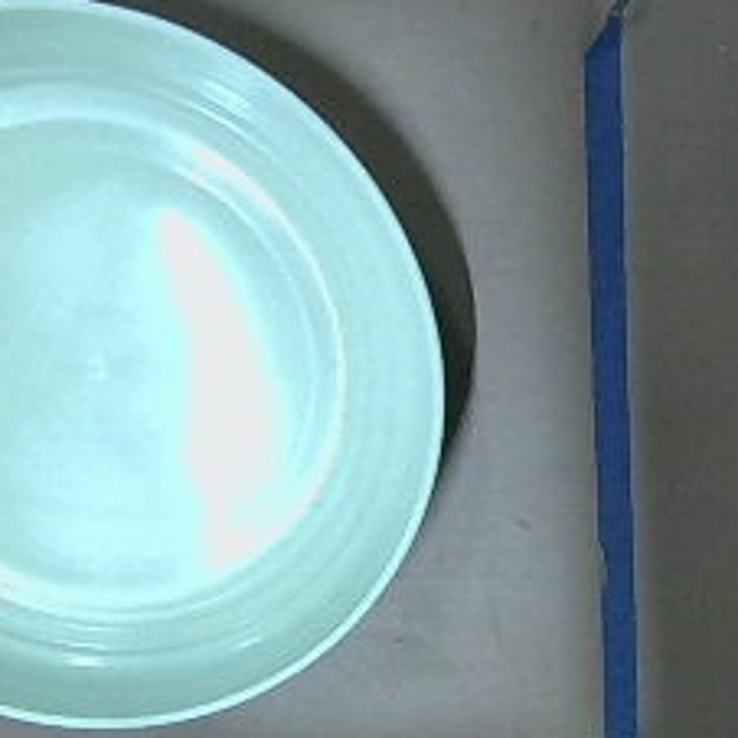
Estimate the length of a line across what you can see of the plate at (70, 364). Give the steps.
True span: about 19.7 cm
Edges: (70, 1), (70, 723)
Span in the image = 723 - 1 = 722 px
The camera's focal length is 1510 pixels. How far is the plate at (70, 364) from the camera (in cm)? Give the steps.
Distance = focal length * true span / span in the image = 1510 * 19.7 / 722 = 41.2 cm
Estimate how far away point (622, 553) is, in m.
0.436
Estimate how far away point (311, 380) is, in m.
0.416
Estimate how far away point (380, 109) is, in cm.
39.9
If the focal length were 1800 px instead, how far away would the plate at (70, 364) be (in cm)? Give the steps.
Distance = focal length * true span / span in the image = 1800 * 19.7 / 722 = 49.1 cm
